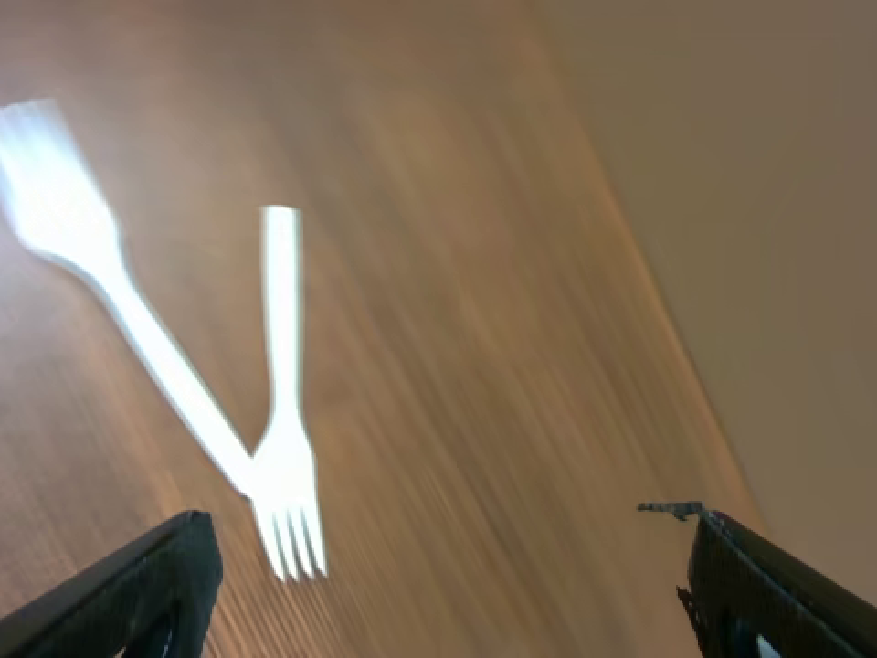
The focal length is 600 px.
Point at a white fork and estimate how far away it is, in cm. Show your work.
Pixel: (284, 496)
Edge pixels: (263, 215), (292, 575)
Size in the image = √((292 − 263)² + (575 − 215)²) = 361 px
Physical size ≈ 16.2 cm
Depth = focal length × physical size ÷ size in the image = 600 × 16.2 ÷ 361 = 26.9 cm
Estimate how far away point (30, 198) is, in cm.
22.3
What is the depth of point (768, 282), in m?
0.405
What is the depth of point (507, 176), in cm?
39.1
